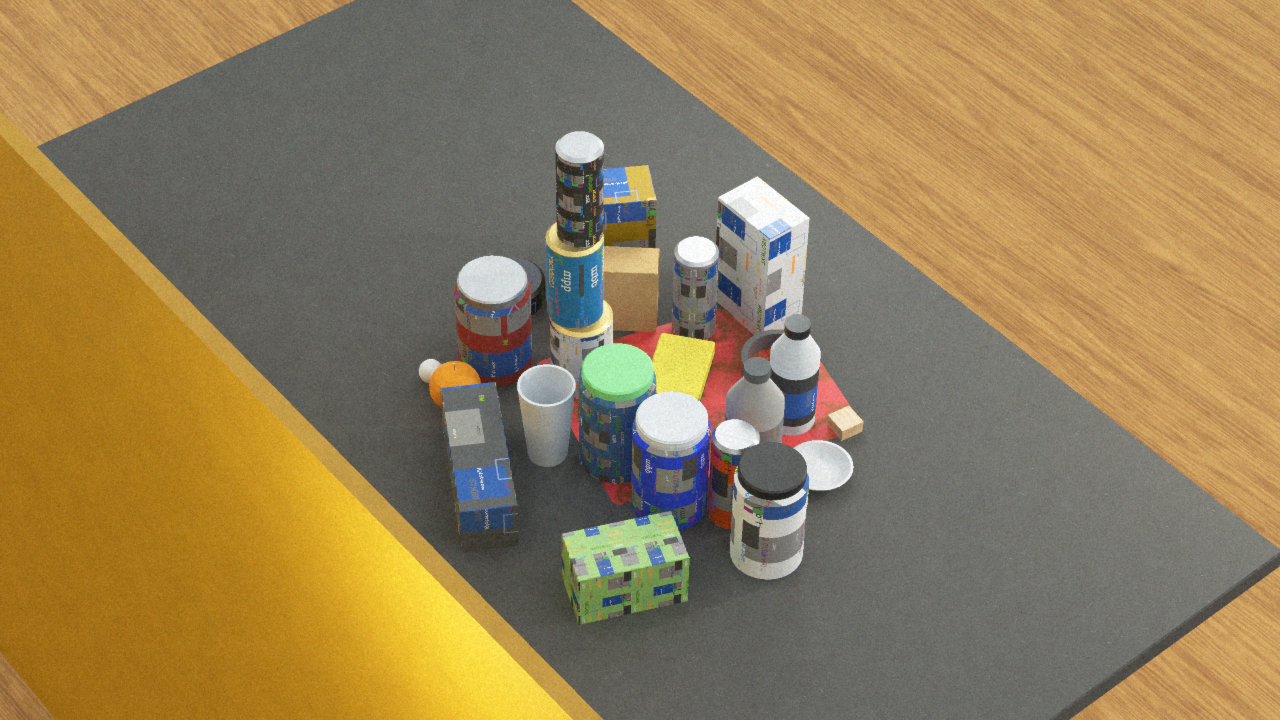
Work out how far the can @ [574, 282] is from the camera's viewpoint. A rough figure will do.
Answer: 2.9 metres
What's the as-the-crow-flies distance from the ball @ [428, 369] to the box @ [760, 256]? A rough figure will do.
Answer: 0.4 metres
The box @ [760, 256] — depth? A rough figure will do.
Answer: 3.0 metres
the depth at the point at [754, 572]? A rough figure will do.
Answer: 2.8 metres
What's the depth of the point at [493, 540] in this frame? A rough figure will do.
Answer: 2.8 metres
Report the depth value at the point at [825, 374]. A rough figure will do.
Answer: 3.0 metres
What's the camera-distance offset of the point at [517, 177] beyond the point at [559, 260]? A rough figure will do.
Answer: 0.4 metres
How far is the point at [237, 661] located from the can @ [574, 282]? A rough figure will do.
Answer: 0.6 metres
